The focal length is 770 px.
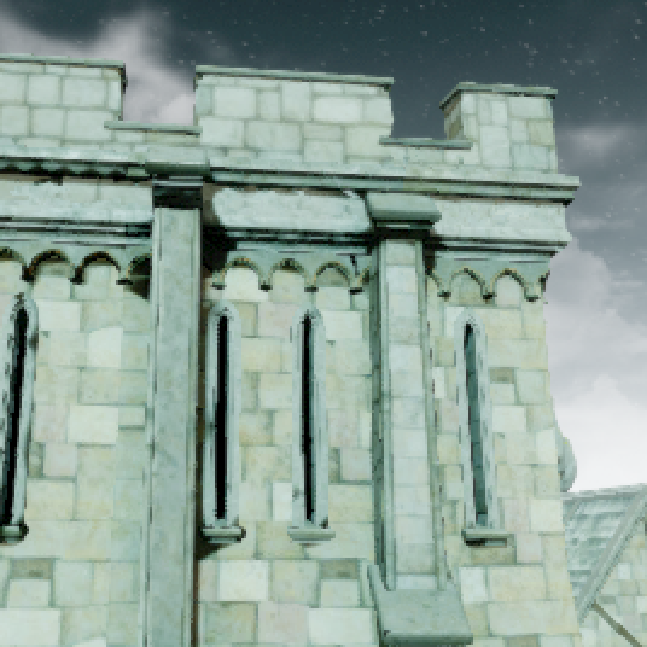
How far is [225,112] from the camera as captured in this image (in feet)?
30.0

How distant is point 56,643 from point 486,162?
7.25m

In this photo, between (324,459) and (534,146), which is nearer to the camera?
(324,459)

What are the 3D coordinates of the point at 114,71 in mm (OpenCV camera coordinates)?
(-2507, -2996, 9035)

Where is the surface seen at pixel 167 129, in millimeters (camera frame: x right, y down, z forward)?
(-1846, -2267, 8918)

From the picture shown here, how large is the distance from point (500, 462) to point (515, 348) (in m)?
1.35

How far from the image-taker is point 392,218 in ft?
29.0

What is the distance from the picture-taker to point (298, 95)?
9412 millimetres

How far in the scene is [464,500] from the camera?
28.4 feet

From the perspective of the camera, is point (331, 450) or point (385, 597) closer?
point (385, 597)

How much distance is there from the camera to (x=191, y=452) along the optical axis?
7.64 m

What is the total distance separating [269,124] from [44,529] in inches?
207

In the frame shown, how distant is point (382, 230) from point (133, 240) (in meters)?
2.84

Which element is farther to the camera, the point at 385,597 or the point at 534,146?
the point at 534,146

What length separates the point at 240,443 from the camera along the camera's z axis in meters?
8.37

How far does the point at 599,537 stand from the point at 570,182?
23.1m

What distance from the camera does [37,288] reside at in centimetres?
839

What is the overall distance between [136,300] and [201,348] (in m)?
0.92

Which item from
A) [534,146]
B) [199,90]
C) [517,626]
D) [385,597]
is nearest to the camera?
[385,597]

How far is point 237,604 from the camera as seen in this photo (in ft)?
25.8

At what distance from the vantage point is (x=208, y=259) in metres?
8.81

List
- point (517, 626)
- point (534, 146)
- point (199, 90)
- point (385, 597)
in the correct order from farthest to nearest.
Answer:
point (534, 146), point (199, 90), point (517, 626), point (385, 597)

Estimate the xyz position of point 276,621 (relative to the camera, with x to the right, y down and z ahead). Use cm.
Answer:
(-51, 308, 791)
